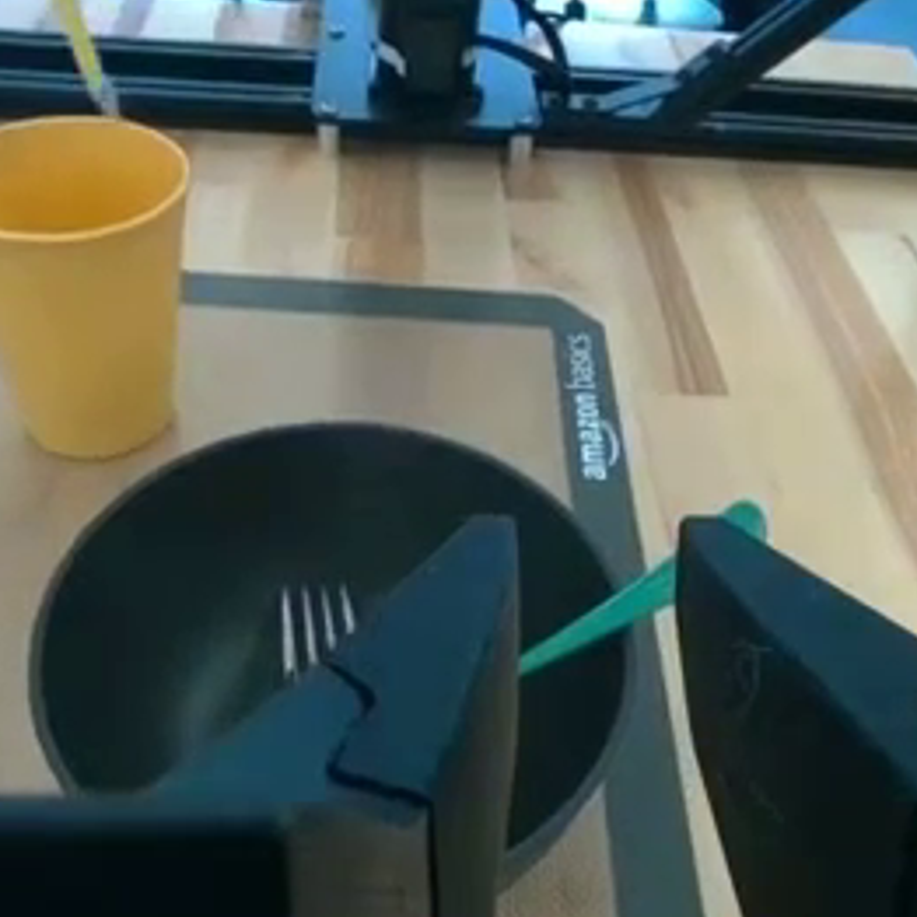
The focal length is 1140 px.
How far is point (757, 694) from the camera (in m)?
0.08
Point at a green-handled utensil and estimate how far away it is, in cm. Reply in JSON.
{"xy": [645, 593], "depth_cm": 29.8}
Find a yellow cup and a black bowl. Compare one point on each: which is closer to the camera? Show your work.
Yellow cup: pixel (61, 190), depth ≈ 41.3 cm
Black bowl: pixel (320, 505), depth ≈ 35.6 cm
Depths: 35.6 < 41.3
Closer: black bowl
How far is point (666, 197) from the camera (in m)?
0.63
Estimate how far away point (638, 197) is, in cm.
63.0
